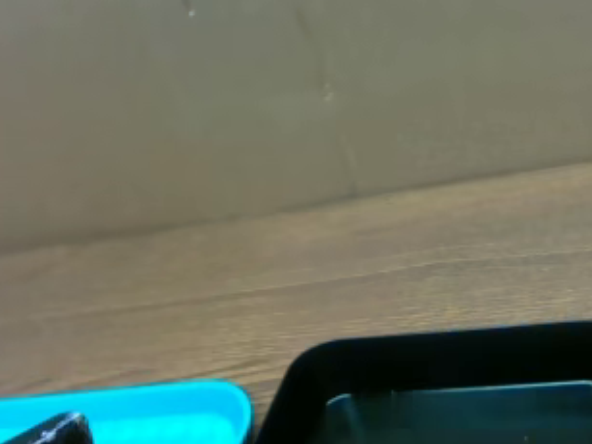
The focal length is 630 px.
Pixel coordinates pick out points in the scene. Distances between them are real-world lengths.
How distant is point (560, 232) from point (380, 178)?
21.0cm

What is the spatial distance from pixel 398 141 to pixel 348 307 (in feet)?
0.680

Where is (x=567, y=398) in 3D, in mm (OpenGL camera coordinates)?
(146, -96, -320)

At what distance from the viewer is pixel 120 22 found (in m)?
0.623

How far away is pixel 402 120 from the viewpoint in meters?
0.596

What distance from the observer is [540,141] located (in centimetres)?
57.0

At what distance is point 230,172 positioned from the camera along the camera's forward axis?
0.678 m

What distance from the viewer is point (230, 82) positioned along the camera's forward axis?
624 mm

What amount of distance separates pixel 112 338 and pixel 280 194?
0.742 feet

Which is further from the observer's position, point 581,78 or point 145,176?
point 145,176

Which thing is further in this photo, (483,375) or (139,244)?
(139,244)

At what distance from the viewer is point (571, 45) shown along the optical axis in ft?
1.700

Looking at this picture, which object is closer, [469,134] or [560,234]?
[560,234]

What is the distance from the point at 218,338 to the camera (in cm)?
49.2

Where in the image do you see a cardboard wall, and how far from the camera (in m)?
(357,29), 0.564 m

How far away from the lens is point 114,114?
0.680 m

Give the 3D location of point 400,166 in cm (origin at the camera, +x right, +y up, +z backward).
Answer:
(10.6, 5.5, -62.2)

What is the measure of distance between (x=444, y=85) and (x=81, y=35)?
0.355m

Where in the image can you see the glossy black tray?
[444, 354]
